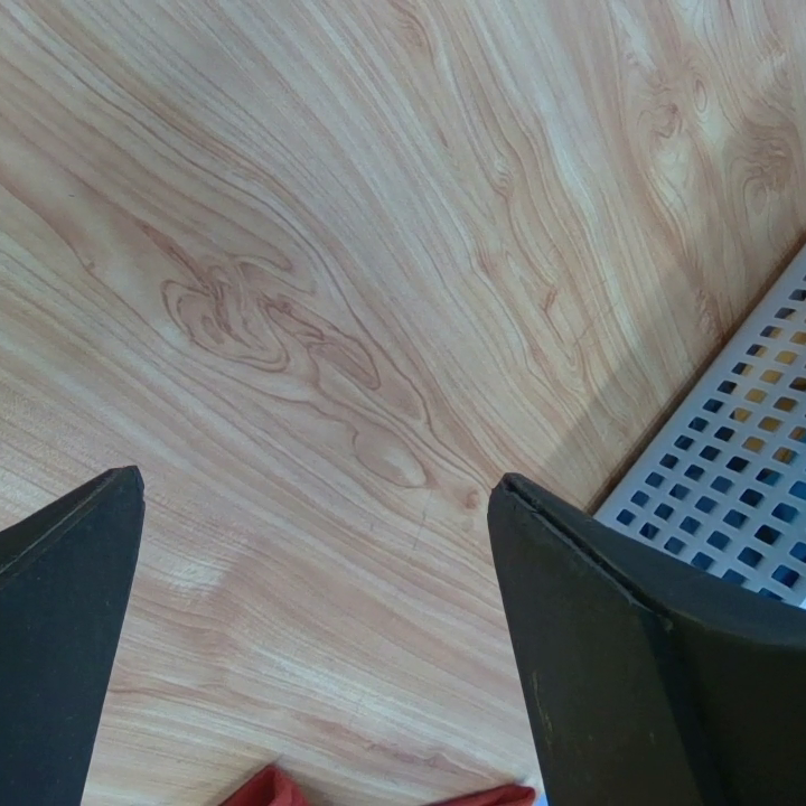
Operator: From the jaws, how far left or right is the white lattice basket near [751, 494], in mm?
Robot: right: 173 mm
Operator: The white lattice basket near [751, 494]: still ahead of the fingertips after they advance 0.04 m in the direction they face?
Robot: yep
